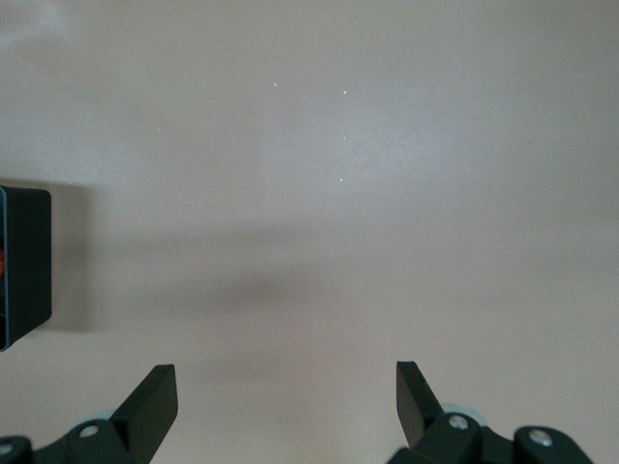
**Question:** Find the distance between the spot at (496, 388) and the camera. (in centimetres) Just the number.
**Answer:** 63.6

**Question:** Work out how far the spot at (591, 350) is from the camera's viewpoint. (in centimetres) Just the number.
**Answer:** 62.4

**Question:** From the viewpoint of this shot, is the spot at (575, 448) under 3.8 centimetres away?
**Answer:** No.

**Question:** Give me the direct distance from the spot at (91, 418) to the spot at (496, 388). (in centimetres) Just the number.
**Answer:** 71.2

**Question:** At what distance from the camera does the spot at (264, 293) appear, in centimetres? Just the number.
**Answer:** 62.4

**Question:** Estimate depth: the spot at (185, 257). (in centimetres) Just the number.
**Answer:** 61.9

